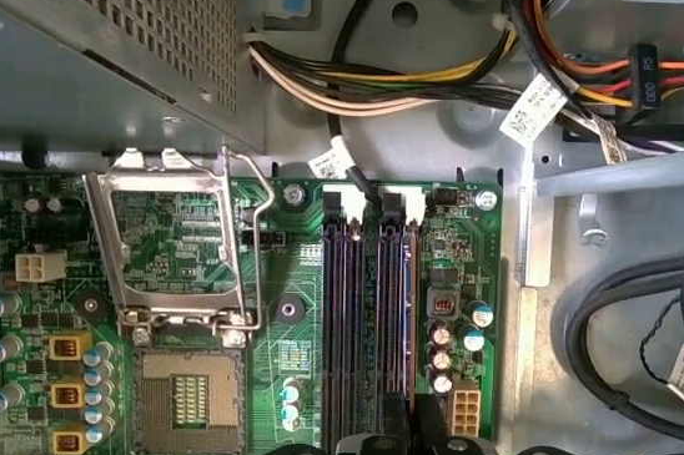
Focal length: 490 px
If you scanned the image starting at its right edge, which would you reach last, the ram or the open processor socket? Answer: The open processor socket
With image x growing to the right, if the target is the open processor socket and the gripper is at the ram, is the error (target x minus gripper x) negative or positive? Answer: Negative
If fog creeps into the image from the top edge, which of the ram or the open processor socket is swallowed first? Answer: The ram
